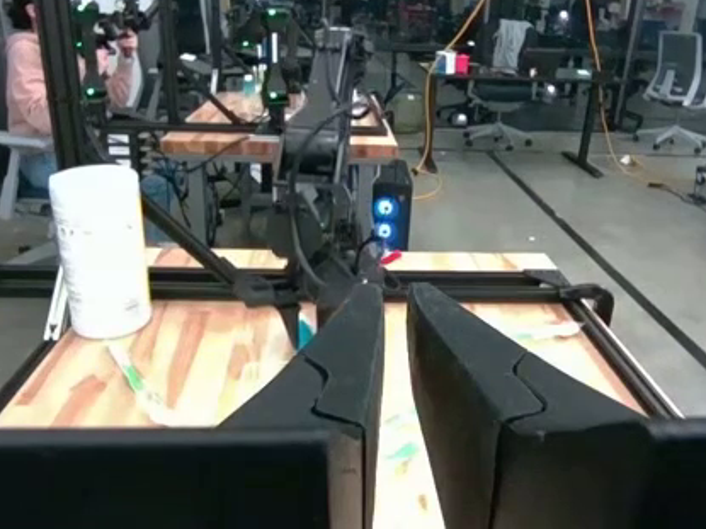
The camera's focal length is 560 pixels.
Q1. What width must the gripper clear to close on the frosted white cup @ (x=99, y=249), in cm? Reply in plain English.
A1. The estimated width of the frosted white cup @ (x=99, y=249) is 10 cm.

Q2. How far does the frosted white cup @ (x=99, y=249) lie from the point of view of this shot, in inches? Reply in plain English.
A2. The estimated depth of the frosted white cup @ (x=99, y=249) from the camera is 27 in.

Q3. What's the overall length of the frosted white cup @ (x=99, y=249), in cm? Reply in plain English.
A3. The longest visible dimension of the frosted white cup @ (x=99, y=249) is 23 cm.

